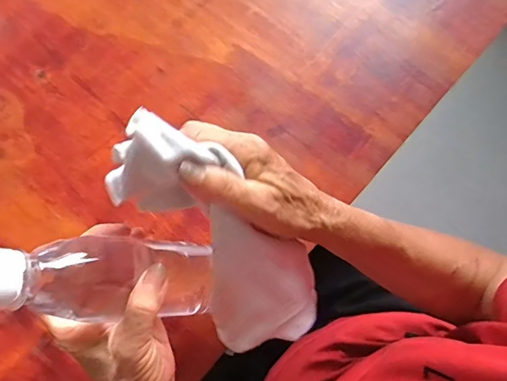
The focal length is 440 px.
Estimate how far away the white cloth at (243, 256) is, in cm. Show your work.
Endpoints: (128, 121), (299, 338)
Physical size ≈ 19.1 cm
Size in pixels = √((299 - 128)² + (338 - 121)²) = 276 px
Depth = focal length · physical size / size in pixels = 440 · 19.1 / 276 = 30.4 cm
